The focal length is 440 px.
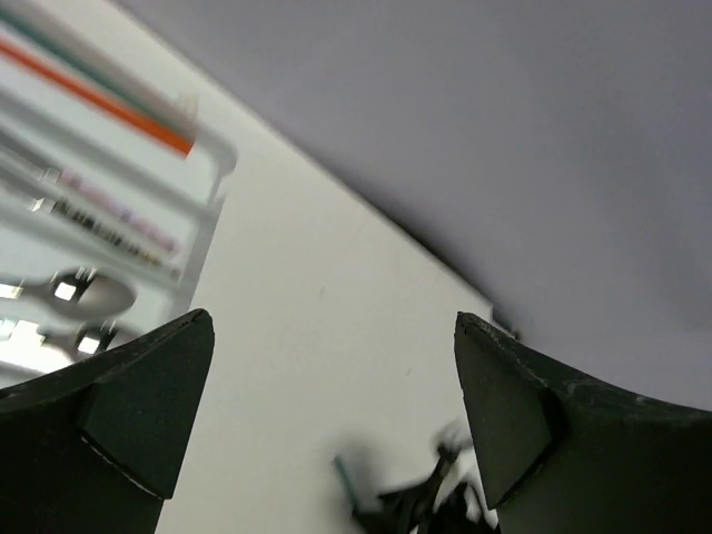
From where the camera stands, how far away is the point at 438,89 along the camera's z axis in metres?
0.477

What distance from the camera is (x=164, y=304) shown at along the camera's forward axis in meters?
0.402

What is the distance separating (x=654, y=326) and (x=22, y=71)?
1045mm

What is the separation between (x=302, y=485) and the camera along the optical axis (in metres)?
0.482

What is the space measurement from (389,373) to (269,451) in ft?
0.755

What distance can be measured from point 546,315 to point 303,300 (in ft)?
2.001

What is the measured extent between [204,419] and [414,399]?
0.350 m

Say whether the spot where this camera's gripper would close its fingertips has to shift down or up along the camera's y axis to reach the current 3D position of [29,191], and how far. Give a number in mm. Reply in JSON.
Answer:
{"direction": "up", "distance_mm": 79}

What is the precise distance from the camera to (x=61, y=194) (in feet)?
1.167

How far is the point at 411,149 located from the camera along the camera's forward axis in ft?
1.858

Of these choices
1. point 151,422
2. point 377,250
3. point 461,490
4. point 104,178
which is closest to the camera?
point 151,422

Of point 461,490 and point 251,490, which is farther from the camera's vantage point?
point 461,490

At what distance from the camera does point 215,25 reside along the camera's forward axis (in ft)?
1.454

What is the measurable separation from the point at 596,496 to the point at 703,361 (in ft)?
3.163

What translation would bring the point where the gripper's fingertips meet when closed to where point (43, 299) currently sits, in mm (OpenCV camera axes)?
(-226, 5, 180)

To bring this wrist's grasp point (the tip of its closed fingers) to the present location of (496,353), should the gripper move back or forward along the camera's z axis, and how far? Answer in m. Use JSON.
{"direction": "back", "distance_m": 0.044}

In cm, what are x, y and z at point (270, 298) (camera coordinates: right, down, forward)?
(-8.8, 3.1, 50.0)

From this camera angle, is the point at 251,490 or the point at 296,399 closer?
the point at 251,490

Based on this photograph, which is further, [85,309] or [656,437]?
[85,309]

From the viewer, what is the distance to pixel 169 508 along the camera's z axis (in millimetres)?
374

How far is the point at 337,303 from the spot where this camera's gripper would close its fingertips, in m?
0.432

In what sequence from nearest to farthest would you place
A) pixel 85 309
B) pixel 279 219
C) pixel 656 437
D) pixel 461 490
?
1. pixel 656 437
2. pixel 85 309
3. pixel 461 490
4. pixel 279 219

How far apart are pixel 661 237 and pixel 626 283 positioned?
144 millimetres

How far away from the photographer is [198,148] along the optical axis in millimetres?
462

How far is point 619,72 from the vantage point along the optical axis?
0.423 m

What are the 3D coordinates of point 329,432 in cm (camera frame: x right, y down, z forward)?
(-2.1, 19.5, 52.7)

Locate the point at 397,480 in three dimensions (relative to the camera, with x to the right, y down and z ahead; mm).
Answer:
(69, 289, 602)
